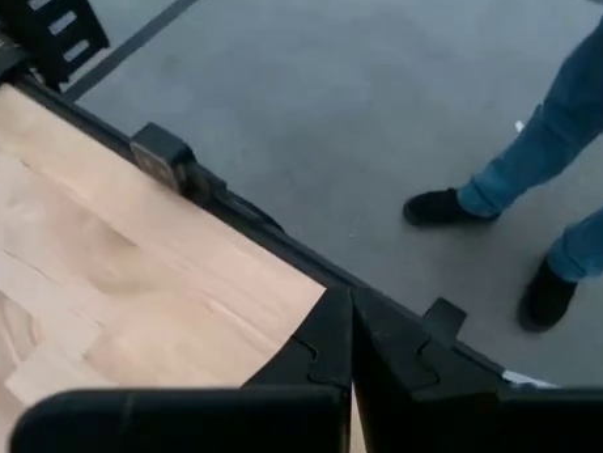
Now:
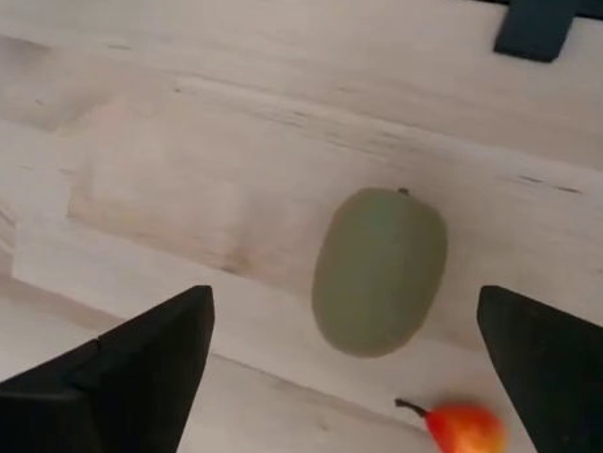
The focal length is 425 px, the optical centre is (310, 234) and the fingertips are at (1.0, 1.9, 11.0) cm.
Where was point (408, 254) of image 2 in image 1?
out of view
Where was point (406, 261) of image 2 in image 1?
out of view
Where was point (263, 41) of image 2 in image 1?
[268, 299]
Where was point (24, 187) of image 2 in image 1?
[61, 322]
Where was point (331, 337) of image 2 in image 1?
out of view
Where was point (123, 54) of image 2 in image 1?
[182, 270]
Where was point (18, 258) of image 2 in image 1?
[20, 371]
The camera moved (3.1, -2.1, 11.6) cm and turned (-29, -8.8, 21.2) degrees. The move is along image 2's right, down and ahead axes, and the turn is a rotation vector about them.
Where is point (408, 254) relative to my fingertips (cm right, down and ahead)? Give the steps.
In image 1: out of view, so can't triangulate
Depth by eye ≈ 15.7 cm
Right of the camera = (x − centre x) × depth / focal length = (408 − 310) × 15.7 / 425 = 3.6 cm
Down from the camera = (y − centre y) × depth / focal length = (254 − 234) × 15.7 / 425 = 0.7 cm
Offset = (right, down, depth) − fingertips = (3.6, 0.7, 15.7) − (1.0, 1.9, 11.0) = (2.6, -1.2, 4.7) cm
Between the fingers? no
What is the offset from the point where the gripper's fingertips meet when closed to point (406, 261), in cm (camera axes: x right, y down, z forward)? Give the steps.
In image 1: out of view, so can't triangulate
Depth by eye ≈ 15.7 cm
Right of the camera = (x − centre x) × depth / focal length = (406 − 310) × 15.7 / 425 = 3.5 cm
Down from the camera = (y − centre y) × depth / focal length = (261 − 234) × 15.7 / 425 = 1.0 cm
Offset = (right, down, depth) − fingertips = (3.5, 1.0, 15.7) − (1.0, 1.9, 11.0) = (2.5, -0.9, 4.7) cm
Between the fingers? no
